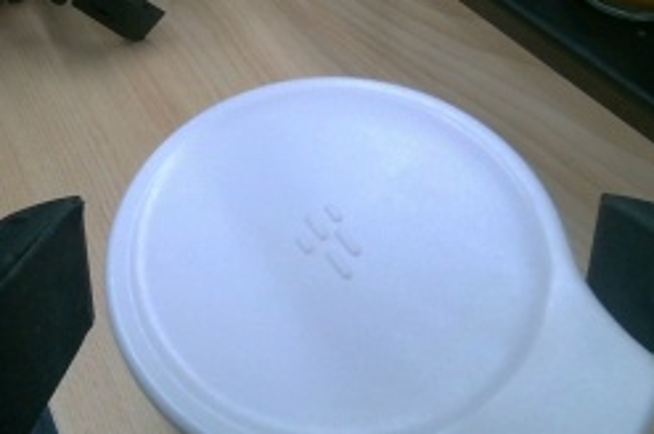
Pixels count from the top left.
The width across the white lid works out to 5.6 centimetres.
